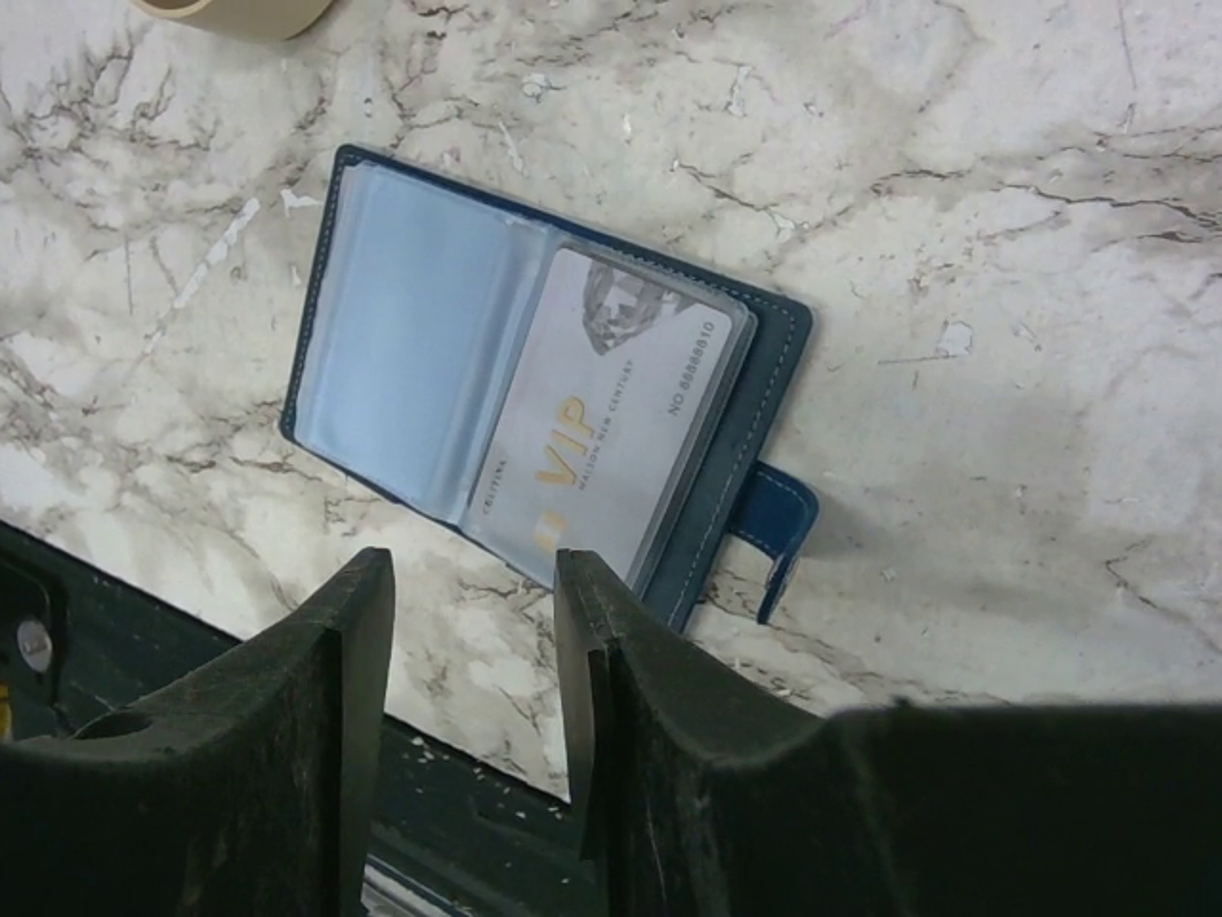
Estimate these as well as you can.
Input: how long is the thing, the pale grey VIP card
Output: approx. 9.0 cm
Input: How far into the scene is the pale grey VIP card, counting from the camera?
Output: approx. 22.0 cm
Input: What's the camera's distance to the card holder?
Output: approx. 24.4 cm
